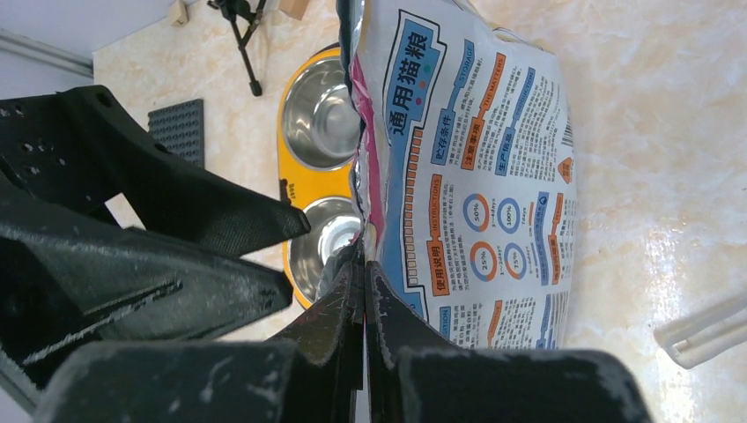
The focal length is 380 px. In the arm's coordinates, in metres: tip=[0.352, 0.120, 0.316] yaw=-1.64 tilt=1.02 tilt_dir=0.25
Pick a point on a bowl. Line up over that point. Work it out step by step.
Bowl: at (320, 116)
Spot straight below the gripper: (402, 262)
Error right in the image ≈ -0.214 m
Error up in the image ≈ 0.177 m
Image right, in the arm's axes = (cos(yaw), sin(yaw)) = (cos(-1.64), sin(-1.64)) = (-0.069, -0.998)
Image up, in the arm's axes = (-sin(yaw), cos(yaw)) = (0.998, -0.069)
Move = error right × image right + error up × image up = -0.214 × (-0.069, -0.998) + 0.177 × (0.998, -0.069) = (0.191, 0.201) m
Goal = tip + move = (0.352, 0.120) + (0.191, 0.201) = (0.543, 0.321) m
Distance to move = √(0.191² + 0.201²) = 0.277 m
Lined up already (within 0.02 m)? 0.277 ≥ 0.02, so no
